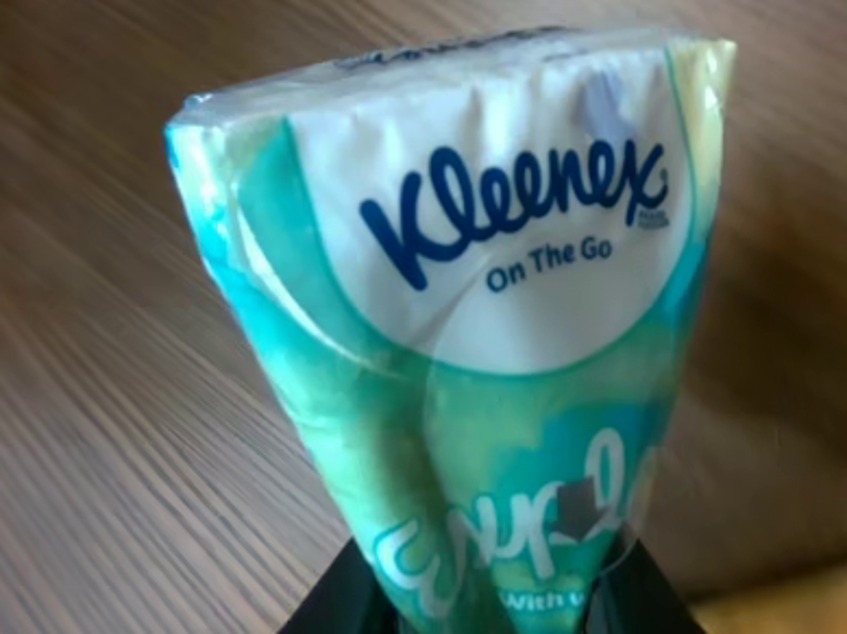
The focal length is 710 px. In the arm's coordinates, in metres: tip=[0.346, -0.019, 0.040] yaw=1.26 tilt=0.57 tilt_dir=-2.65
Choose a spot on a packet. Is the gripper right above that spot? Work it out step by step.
Packet: at (449, 194)
Where the gripper would land: (597, 436)
Gap right in the picture ≈ 0.010 m (measured parallel to the ground, though from here the point appears left of the landing spot)
Gap up in the picture ≈ 0.044 m
Picture right, in the arm's axes = (cos(yaw), sin(yaw)) = (cos(1.26), sin(1.26)) = (0.306, 0.952)
Picture up, in the arm's axes = (-sin(yaw), cos(yaw)) = (-0.952, 0.306)
Move = gap right × picture right + gap up × picture up = 0.010 × (0.306, 0.952) + 0.044 × (-0.952, 0.306) = (-0.039, 0.023) m
Target = tip + move = (0.346, -0.019) + (-0.039, 0.023) = (0.307, 0.004) m
Distance to move = √((-0.039)² + 0.023²) = 0.045 m
Lined up (within 0.02 m)? 0.045 ≥ 0.02, so no
